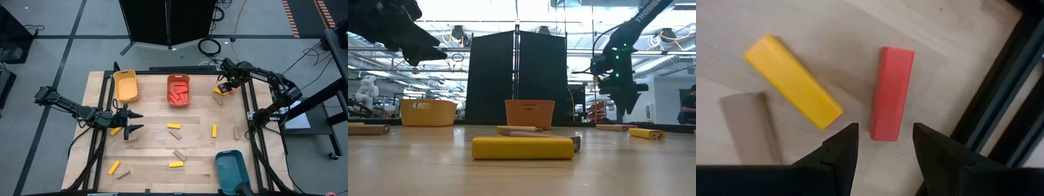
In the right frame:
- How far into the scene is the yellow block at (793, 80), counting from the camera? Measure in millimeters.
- roughly 126 millimeters
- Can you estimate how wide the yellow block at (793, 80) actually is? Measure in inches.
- roughly 1.0 inches
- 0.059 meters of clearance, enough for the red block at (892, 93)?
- yes
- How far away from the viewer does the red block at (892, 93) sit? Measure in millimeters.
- roughly 139 millimeters
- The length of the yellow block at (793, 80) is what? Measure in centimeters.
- roughly 7.5 centimeters
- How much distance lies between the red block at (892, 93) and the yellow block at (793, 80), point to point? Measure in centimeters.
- roughly 7.4 centimeters
